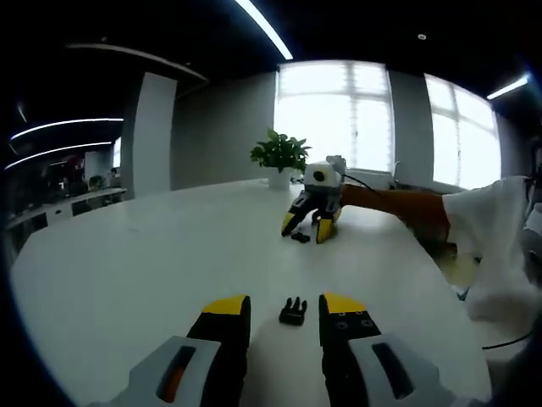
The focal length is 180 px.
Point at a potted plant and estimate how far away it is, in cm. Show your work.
Location: (283, 153)
Edges: (260, 141), (295, 169)
Size in the image = √((295 - 260)² + (169 - 141)²) = 45 px
Actual size ≈ 27.4 cm
Distance = focal length · actual size / size in the image = 180 · 27.4 / 45 = 109.6 cm
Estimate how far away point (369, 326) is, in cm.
6.6
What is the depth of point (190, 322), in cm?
11.9
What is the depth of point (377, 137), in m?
2.049
